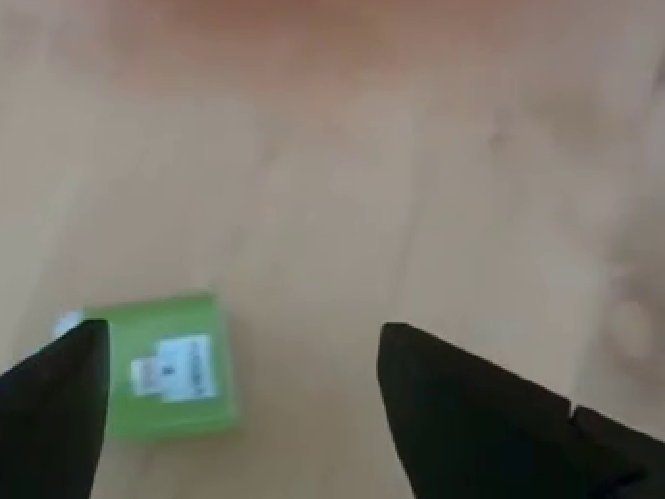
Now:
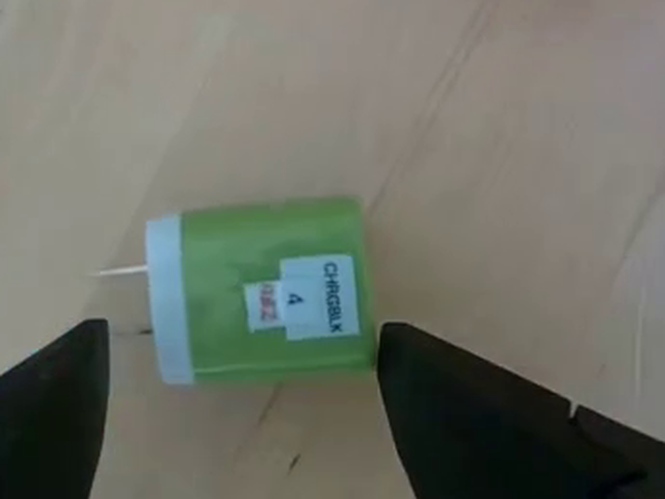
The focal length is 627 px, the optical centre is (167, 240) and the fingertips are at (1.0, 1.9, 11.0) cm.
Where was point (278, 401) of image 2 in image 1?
[154, 460]
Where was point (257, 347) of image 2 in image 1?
[140, 409]
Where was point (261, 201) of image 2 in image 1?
[133, 301]
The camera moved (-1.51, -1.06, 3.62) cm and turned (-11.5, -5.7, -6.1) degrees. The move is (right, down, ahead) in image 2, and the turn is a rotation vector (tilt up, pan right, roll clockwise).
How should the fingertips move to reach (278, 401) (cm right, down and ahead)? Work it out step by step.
Same point in image 1: (154, 460)
Lens distortion: small
With the camera's turn undone = (154, 460) rotated by (11.5, 5.7, 6.1) degrees = (200, 327)
Parallax in x = 200 − 278 = -78 px
Pixels from centre = 200 − 167 = 33 px
Depth = (focal length × move right − pixels from centre × move ahead) / parallax = (627 × (-1.51) − 33 × 3.62) / (-78) = (-946.77 − 119.46) / (-78) = -1066.23 / (-78) = 13.7 cm
Right of the camera = (x − centre x) × depth / focal length = (278 − 167) × 13.7 / 627 = 2.4 cm
Down from the camera = (y − centre y) × depth / focal length = (401 − 240) × 13.7 / 627 = 3.5 cm
Offset = (right, down, depth) − fingertips = (2.4, 3.5, 13.7) − (1.0, 1.9, 11.0) = (1.4, 1.6, 2.7) cm
Would the fingertips close on that exact spot? no
